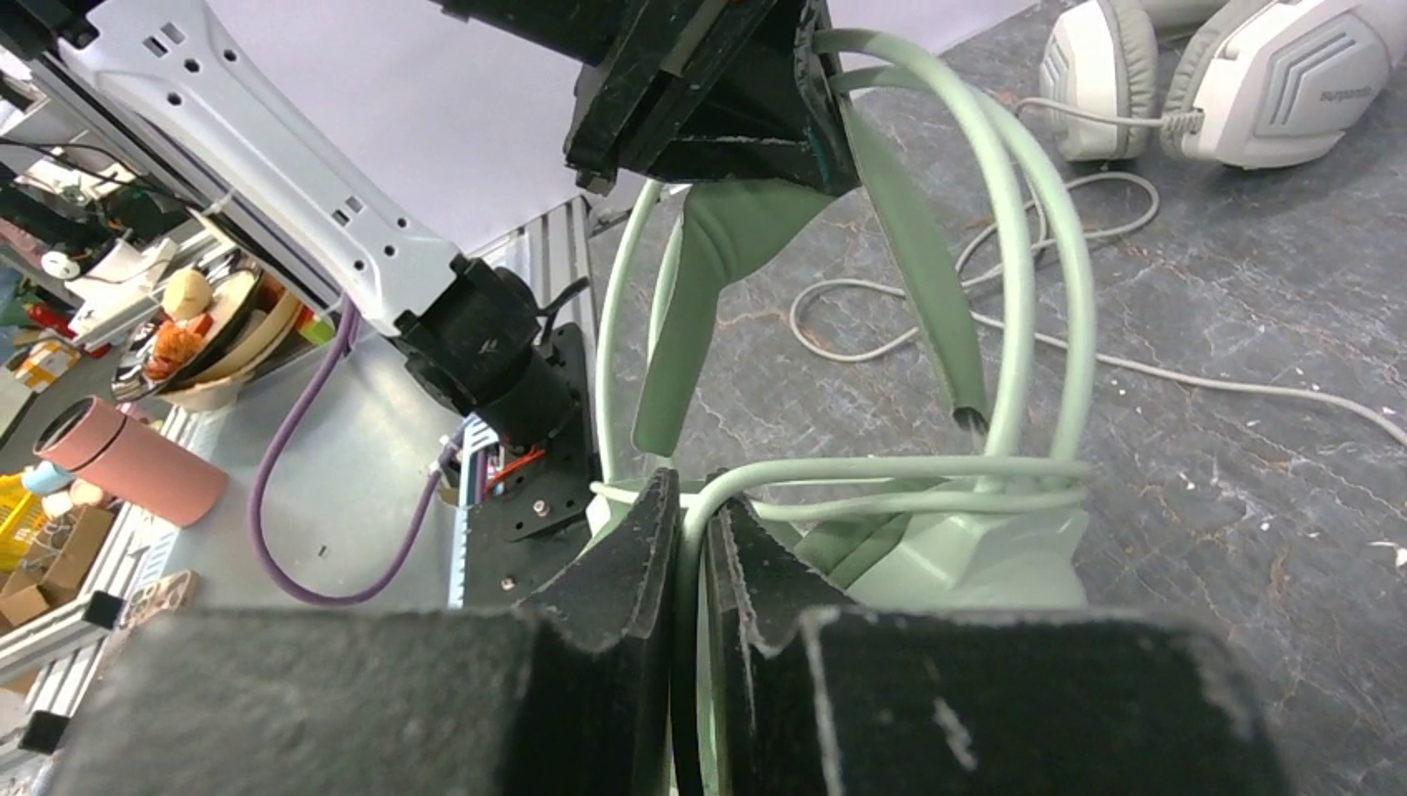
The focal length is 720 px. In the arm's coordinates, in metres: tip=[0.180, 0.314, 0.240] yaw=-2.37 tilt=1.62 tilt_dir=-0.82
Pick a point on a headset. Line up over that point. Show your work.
Headset: at (1286, 65)
Going straight down, the gripper lands at: (910, 768)
Error right in the picture ≈ 0.253 m
Error up in the picture ≈ 0.269 m
Picture right, in the arm's axes = (cos(yaw), sin(yaw)) = (cos(-2.37), sin(-2.37)) = (-0.717, -0.697)
Picture up, in the arm's axes = (-sin(yaw), cos(yaw)) = (0.697, -0.717)
Move = error right × picture right + error up × picture up = 0.253 × (-0.717, -0.697) + 0.269 × (0.697, -0.717) = (0.006, -0.369) m
New position = tip + move = (0.180, 0.314) + (0.006, -0.369) = (0.186, -0.055) m
Length of the move = √(0.006² + (-0.369)²) = 0.369 m
Lined up before moving (within 0.02 m)? 0.369 ≥ 0.02, so no
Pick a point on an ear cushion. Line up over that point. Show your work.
Ear cushion: at (1185, 95)
Going straight down, the gripper lands at: (910, 768)
Error right in the picture ≈ 0.215 m
Error up in the picture ≈ 0.281 m
Picture right, in the arm's axes = (cos(yaw), sin(yaw)) = (cos(-2.37), sin(-2.37)) = (-0.717, -0.697)
Picture up, in the arm's axes = (-sin(yaw), cos(yaw)) = (0.697, -0.717)
Move = error right × picture right + error up × picture up = 0.215 × (-0.717, -0.697) + 0.281 × (0.697, -0.717) = (0.042, -0.351) m
New position = tip + move = (0.180, 0.314) + (0.042, -0.351) = (0.222, -0.037) m
Length of the move = √(0.042² + (-0.351)²) = 0.354 m
Lined up before moving (within 0.02 m)? 0.354 ≥ 0.02, so no
